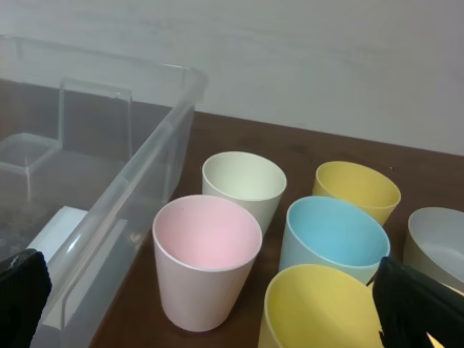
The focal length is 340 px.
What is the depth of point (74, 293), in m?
0.19
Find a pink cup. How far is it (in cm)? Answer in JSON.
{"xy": [207, 238], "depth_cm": 28.4}
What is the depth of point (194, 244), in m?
0.28
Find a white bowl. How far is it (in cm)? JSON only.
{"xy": [460, 249], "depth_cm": 36.6}
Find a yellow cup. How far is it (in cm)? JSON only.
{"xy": [348, 181], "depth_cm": 35.1}
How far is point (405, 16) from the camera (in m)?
0.51
